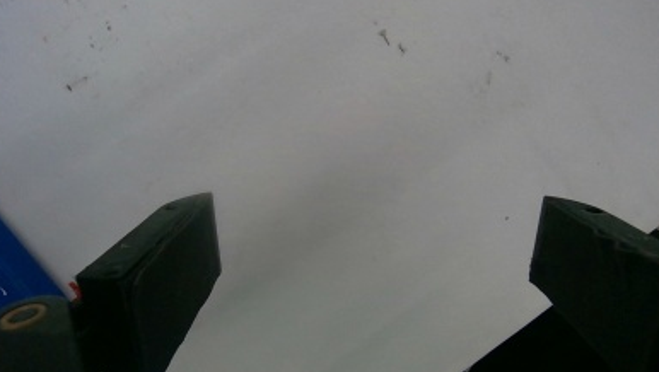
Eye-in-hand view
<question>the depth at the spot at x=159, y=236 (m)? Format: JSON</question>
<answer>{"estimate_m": 0.074}</answer>
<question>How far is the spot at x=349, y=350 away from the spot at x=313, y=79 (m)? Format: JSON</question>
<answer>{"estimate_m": 0.132}</answer>
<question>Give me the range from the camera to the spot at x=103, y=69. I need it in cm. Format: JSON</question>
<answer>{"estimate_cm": 16.4}</answer>
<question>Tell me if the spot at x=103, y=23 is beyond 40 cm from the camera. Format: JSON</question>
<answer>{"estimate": false}</answer>
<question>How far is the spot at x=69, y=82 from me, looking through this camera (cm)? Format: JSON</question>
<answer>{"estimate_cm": 16.3}</answer>
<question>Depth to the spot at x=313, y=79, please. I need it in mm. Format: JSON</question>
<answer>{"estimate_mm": 172}</answer>
